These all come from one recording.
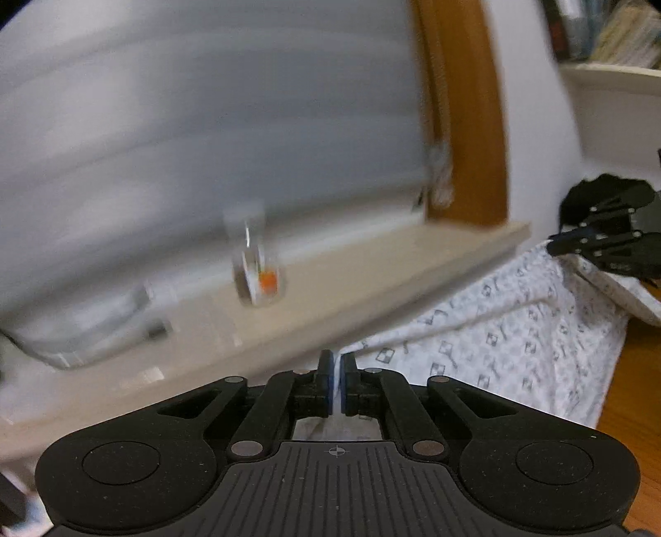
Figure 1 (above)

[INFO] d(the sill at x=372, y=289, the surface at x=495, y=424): 23.1 centimeters
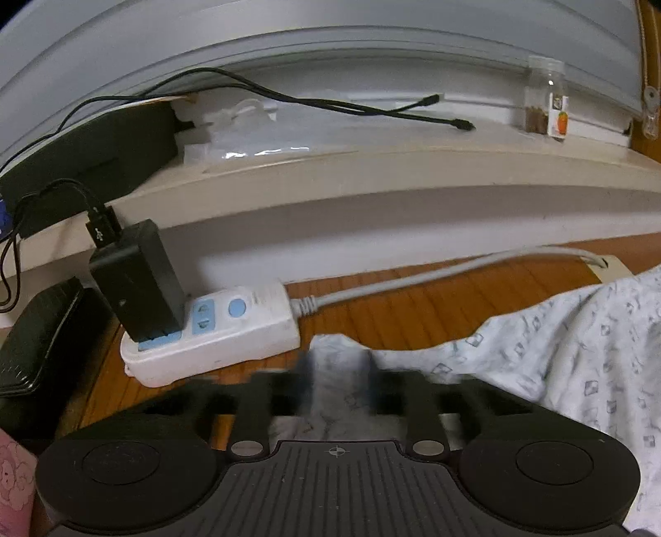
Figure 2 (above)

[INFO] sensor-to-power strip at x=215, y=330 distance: 18.0 centimeters
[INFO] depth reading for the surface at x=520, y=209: 25.5 centimeters
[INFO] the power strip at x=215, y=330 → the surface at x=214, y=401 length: 10.6 centimeters
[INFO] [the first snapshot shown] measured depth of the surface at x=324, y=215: 38.6 centimeters
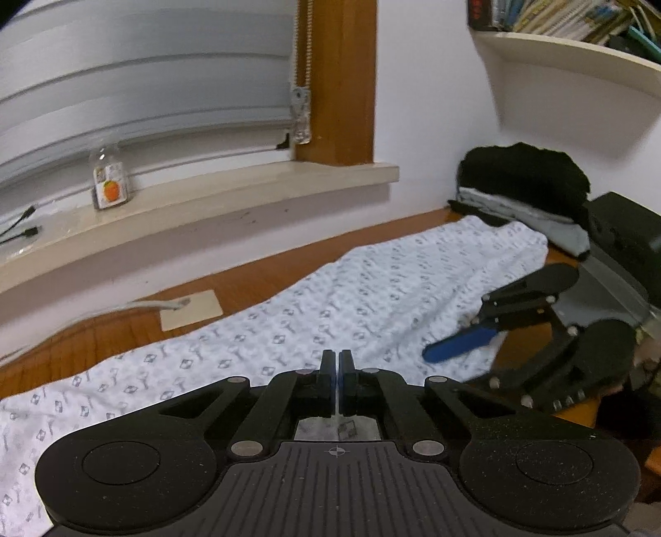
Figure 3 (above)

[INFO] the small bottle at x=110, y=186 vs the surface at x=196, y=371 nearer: the surface at x=196, y=371
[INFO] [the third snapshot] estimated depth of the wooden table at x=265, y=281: 36.7 centimeters
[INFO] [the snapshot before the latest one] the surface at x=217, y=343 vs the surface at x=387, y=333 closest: the surface at x=217, y=343
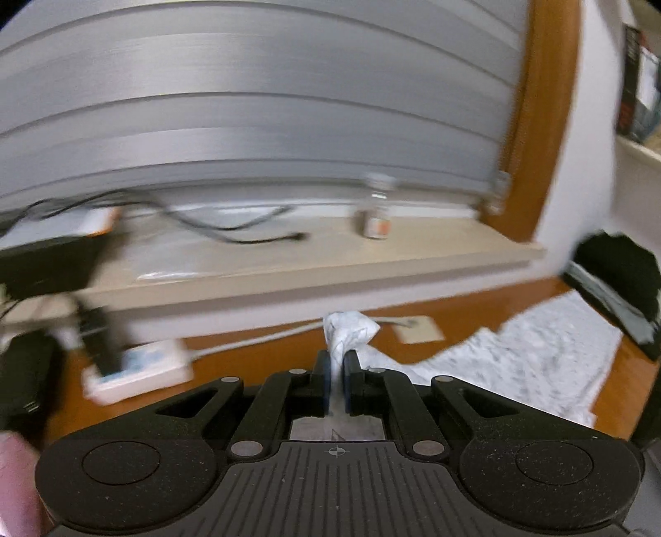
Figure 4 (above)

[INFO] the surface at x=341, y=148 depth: 38.8 centimeters
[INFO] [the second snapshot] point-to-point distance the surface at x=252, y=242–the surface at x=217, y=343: 9.0 centimeters
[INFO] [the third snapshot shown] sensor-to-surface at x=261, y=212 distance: 39.7 centimeters
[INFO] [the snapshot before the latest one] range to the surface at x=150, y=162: 34.7 centimeters
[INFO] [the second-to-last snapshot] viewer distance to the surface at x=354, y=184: 43.6 centimeters
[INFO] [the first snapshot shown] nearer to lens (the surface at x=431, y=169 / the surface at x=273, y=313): the surface at x=273, y=313
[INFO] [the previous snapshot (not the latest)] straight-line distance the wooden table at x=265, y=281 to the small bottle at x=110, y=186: 21.8 centimeters
